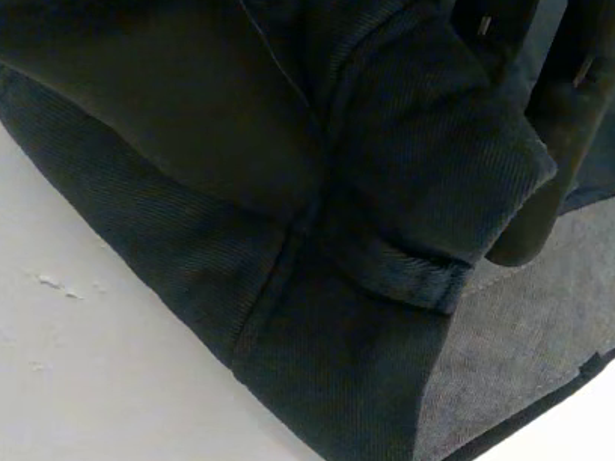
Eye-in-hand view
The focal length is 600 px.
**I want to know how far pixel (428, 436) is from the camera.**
Roughly 13.3 cm.

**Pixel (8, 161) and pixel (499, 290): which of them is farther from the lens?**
Pixel (499, 290).

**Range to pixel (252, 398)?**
Roughly 11.8 cm.

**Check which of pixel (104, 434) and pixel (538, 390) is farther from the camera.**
Pixel (538, 390).

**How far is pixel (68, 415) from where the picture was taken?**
Roughly 10.6 cm.

